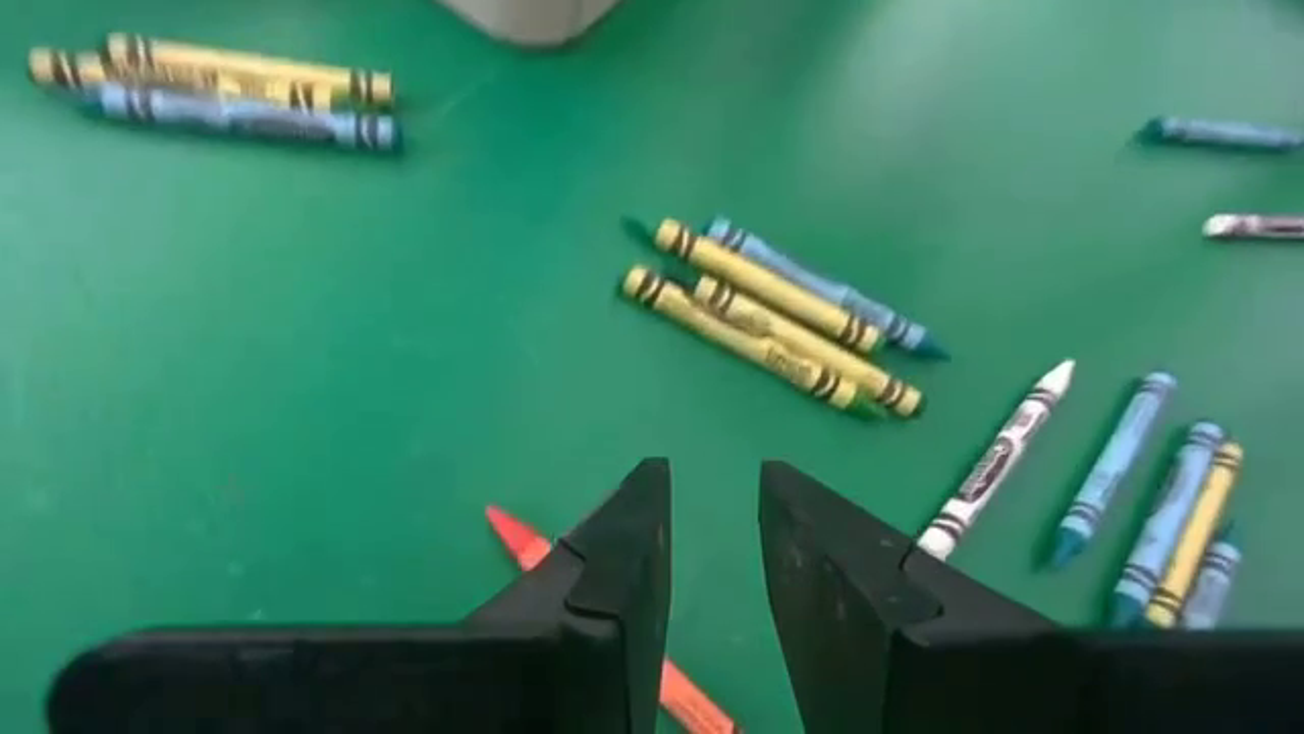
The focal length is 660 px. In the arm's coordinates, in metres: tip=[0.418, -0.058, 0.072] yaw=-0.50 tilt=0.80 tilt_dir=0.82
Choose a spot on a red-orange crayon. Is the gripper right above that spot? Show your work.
Red-orange crayon: pixel (685, 702)
Where the gripper would land: (629, 555)
Error right in the image ≈ 0.015 m
Error up in the image ≈ -0.035 m
Image right, in the arm's axes = (cos(yaw), sin(yaw)) = (cos(-0.50), sin(-0.50)) = (0.878, -0.479)
Image up, in the arm's axes = (-sin(yaw), cos(yaw)) = (0.479, 0.878)
Move = error right × image right + error up × image up = 0.015 × (0.878, -0.479) + (-0.035) × (0.479, 0.878) = (-0.004, -0.038) m
Target = tip + move = (0.418, -0.058) + (-0.004, -0.038) = (0.414, -0.096) m
Distance to move = √((-0.004)² + (-0.038)²) = 0.038 m
Lined up (within 0.02 m)? 0.038 ≥ 0.02, so no
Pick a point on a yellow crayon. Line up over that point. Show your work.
Yellow crayon: pixel (754, 317)
Where the gripper would land: (629, 555)
Error right in the image ≈ 0.035 m
Error up in the image ≈ 0.071 m
Image right, in the arm's axes = (cos(yaw), sin(yaw)) = (cos(-0.50), sin(-0.50)) = (0.878, -0.479)
Image up, in the arm's axes = (-sin(yaw), cos(yaw)) = (0.479, 0.878)
Move = error right × image right + error up × image up = 0.035 × (0.878, -0.479) + 0.071 × (0.479, 0.878) = (0.065, 0.046) m
Target = tip + move = (0.418, -0.058) + (0.065, 0.046) = (0.483, -0.012) m
Distance to move = √(0.065² + 0.046²) = 0.080 m
Lined up already (within 0.02 m)? 0.080 ≥ 0.02, so no
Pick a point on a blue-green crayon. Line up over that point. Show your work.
Blue-green crayon: pixel (907, 335)
Where the gripper would land: (629, 555)
Error right in the image ≈ 0.088 m
Error up in the image ≈ 0.071 m
Image right, in the arm's axes = (cos(yaw), sin(yaw)) = (cos(-0.50), sin(-0.50)) = (0.878, -0.479)
Image up, in the arm's axes = (-sin(yaw), cos(yaw)) = (0.479, 0.878)
Move = error right × image right + error up × image up = 0.088 × (0.878, -0.479) + 0.071 × (0.479, 0.878) = (0.111, 0.020) m
Target = tip + move = (0.418, -0.058) + (0.111, 0.020) = (0.529, -0.038) m
Distance to move = √(0.111² + 0.020²) = 0.113 m
Lined up already (within 0.02 m)? 0.113 ≥ 0.02, so no
